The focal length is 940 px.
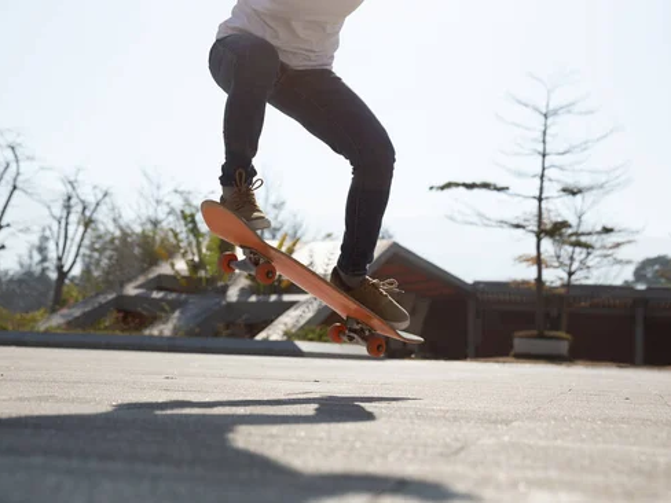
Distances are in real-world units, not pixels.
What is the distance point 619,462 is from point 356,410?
1.07 m

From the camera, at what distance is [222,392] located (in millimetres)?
3266

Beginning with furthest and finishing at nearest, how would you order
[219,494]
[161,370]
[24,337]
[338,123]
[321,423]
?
[24,337], [161,370], [338,123], [321,423], [219,494]

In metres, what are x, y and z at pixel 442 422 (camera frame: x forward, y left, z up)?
(2.18, -0.25, -0.40)

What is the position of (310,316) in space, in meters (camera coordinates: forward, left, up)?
(18.51, 0.50, -1.28)

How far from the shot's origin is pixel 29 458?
55.3 inches

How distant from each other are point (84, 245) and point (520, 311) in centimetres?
2142

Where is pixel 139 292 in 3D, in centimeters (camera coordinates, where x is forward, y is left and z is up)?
(2203, 454, -94)

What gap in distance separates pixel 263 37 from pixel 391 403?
1991 mm

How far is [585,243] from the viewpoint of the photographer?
89.8ft

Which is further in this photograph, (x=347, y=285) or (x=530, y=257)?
(x=530, y=257)

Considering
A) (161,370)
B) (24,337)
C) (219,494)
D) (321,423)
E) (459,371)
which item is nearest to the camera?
(219,494)

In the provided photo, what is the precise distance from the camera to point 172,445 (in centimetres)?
159

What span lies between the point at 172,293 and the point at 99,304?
1606 millimetres

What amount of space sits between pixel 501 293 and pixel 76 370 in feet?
95.7

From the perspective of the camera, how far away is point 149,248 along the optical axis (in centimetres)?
2637

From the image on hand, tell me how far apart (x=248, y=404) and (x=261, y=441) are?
3.13 ft

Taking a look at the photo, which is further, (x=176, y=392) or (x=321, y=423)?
(x=176, y=392)

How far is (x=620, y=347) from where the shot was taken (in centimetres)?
3462

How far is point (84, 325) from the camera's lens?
2018 centimetres

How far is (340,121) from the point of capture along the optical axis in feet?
14.2

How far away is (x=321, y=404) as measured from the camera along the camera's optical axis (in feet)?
8.88

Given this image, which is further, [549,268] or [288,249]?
[549,268]
